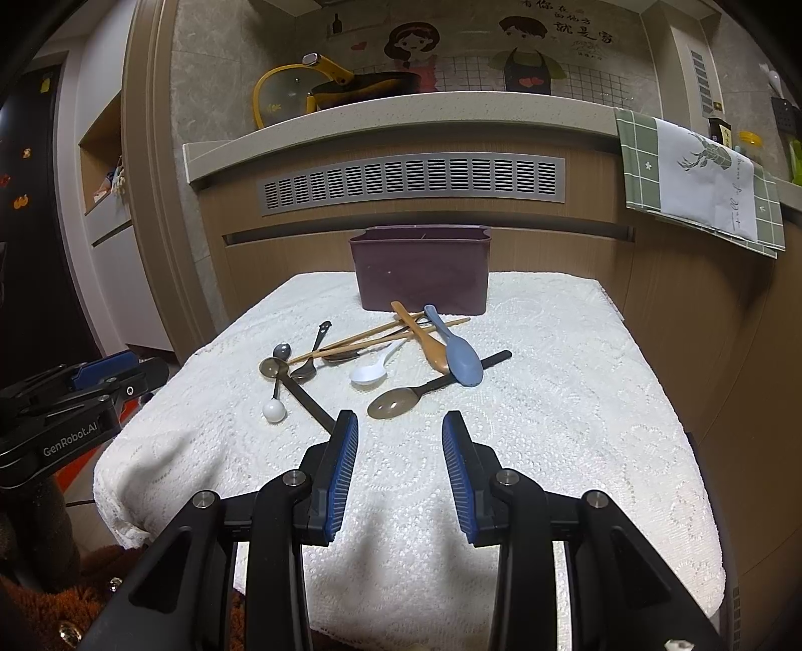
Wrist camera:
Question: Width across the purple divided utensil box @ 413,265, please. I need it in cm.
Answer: Something like 17.8cm.

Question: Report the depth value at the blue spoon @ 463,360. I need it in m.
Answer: 0.301m, roughly.

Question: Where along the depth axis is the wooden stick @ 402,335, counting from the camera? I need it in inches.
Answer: Maybe 14.4in.

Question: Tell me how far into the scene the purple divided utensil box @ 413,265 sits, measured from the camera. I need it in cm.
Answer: About 39.0cm from the camera.

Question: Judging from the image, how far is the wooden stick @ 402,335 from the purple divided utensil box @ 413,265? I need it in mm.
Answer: Roughly 96mm.

